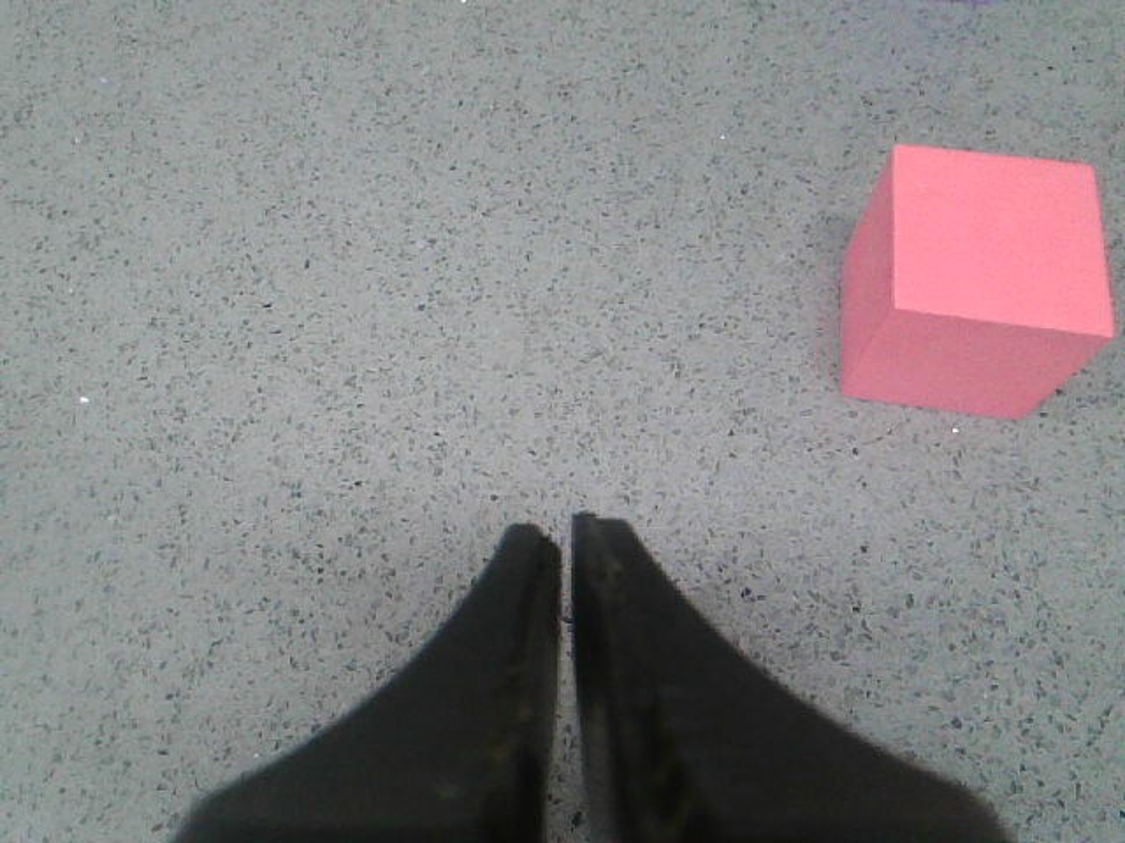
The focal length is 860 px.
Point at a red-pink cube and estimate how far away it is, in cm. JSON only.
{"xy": [974, 302], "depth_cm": 24.5}
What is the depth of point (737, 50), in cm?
37.2
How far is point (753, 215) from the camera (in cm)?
33.4
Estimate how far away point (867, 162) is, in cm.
34.3
